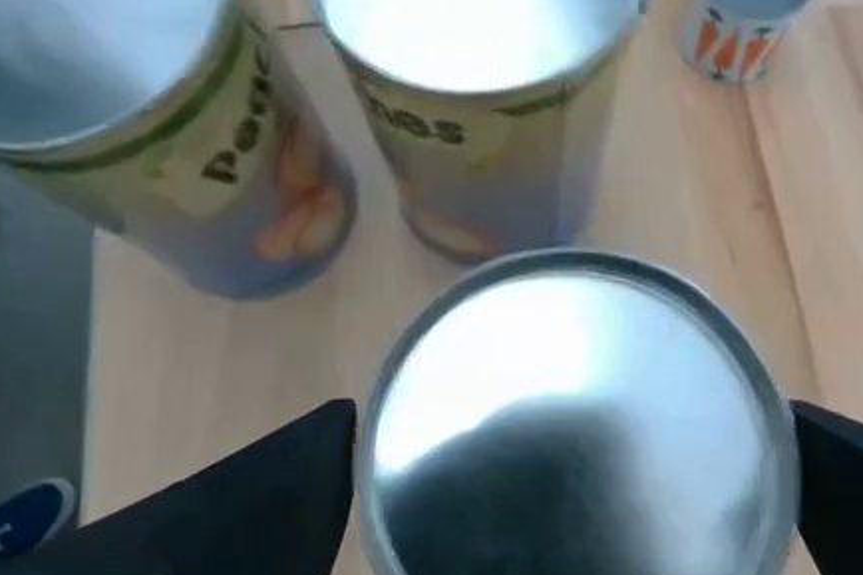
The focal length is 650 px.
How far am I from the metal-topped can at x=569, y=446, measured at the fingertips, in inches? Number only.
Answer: 0.5
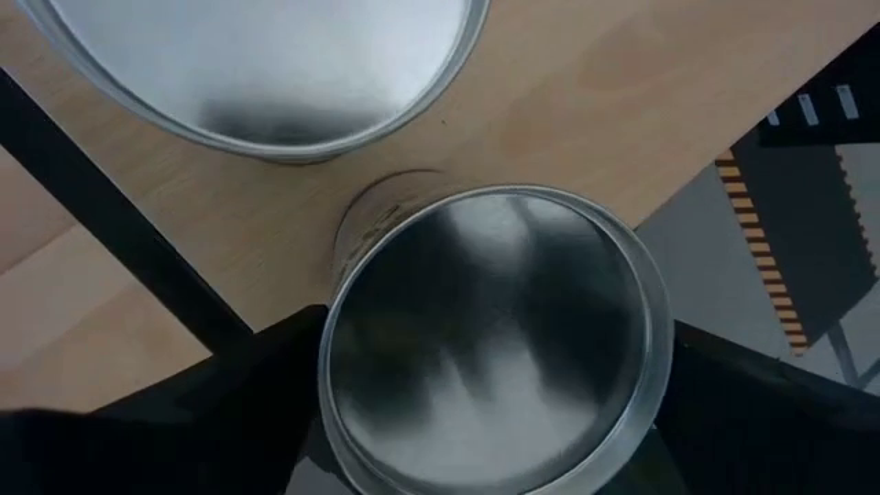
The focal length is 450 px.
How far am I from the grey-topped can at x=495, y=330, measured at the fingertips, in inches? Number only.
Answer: 0.4
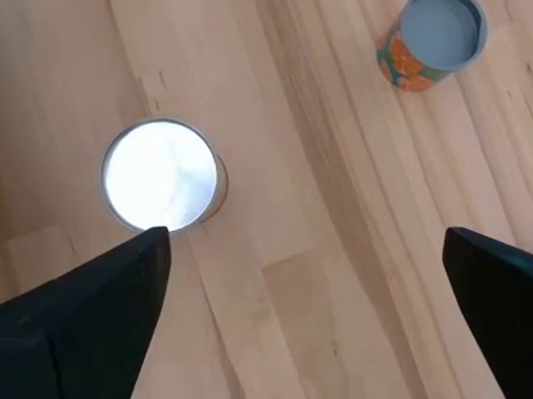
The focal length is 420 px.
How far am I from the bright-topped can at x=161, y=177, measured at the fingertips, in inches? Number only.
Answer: 5.9
